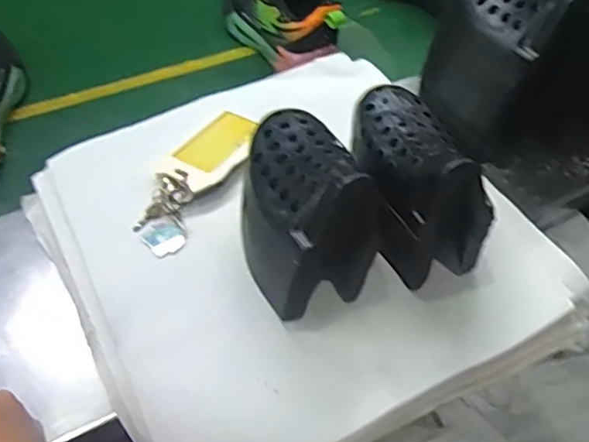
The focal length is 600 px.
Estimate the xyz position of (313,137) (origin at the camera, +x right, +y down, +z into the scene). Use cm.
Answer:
(1.5, -6.6, 47.4)

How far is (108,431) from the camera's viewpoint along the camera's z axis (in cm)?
59.7

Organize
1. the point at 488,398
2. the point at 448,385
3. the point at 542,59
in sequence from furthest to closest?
the point at 488,398 > the point at 542,59 > the point at 448,385

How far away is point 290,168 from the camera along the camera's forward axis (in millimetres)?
453

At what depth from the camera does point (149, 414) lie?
1.474 ft

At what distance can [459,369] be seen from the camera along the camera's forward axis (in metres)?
0.472

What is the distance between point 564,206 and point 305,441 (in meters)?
0.396

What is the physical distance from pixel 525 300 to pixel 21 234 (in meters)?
0.450

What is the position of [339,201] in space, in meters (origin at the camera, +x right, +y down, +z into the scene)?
(0.031, -0.013, 0.409)

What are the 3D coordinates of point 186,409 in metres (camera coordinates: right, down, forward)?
(-0.081, 0.142, 0.450)

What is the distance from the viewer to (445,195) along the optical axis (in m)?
0.428

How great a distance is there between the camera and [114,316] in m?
0.486

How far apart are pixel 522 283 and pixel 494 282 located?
0.079 ft

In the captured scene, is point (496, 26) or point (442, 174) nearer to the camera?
point (442, 174)

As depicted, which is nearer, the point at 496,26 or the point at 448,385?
the point at 448,385

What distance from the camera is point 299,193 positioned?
1.421 feet

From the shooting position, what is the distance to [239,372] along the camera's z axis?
0.462 meters

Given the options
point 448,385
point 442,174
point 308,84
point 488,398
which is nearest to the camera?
point 442,174

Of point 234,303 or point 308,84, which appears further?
point 308,84

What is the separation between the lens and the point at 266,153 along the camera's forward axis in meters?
0.476

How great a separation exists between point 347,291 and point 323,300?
0.086 feet

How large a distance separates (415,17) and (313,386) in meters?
0.621
